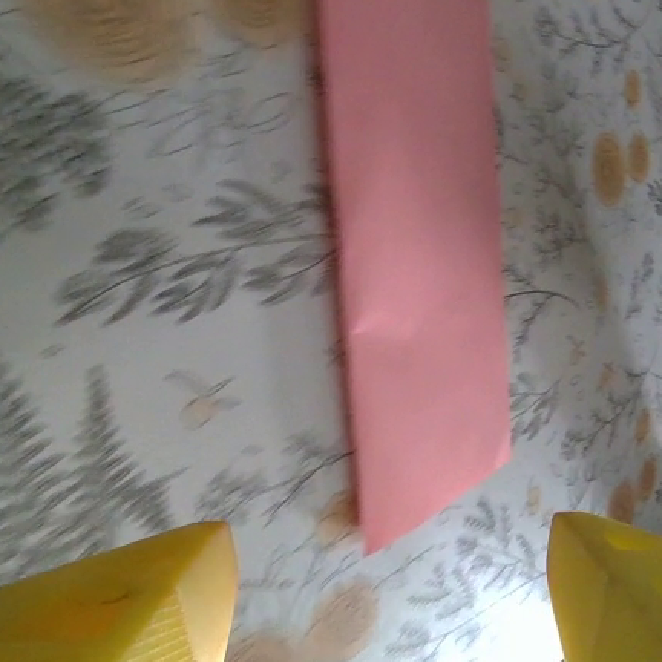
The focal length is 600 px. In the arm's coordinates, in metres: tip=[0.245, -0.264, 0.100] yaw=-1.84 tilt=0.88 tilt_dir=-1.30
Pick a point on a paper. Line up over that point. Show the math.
Paper: at (403, 28)
Spot straight below the gripper: (153, 454)
Offset right in the picture ≈ 0.090 m
Offset up in the picture ≈ 0.134 m
Picture right, in the arm's axes = (cos(yaw), sin(yaw)) = (cos(-1.84), sin(-1.84)) = (-0.266, -0.964)
Picture up, in the arm's axes = (-sin(yaw), cos(yaw)) = (0.964, -0.266)
Move = offset right × picture right + offset up × picture up = 0.090 × (-0.266, -0.964) + 0.134 × (0.964, -0.266) = (0.105, -0.122) m
New position = tip + move = (0.245, -0.264) + (0.105, -0.122) = (0.350, -0.386) m
Length of the move = √(0.105² + (-0.122)²) = 0.161 m
Lined up already (within 0.02 m)? 0.161 ≥ 0.02, so no
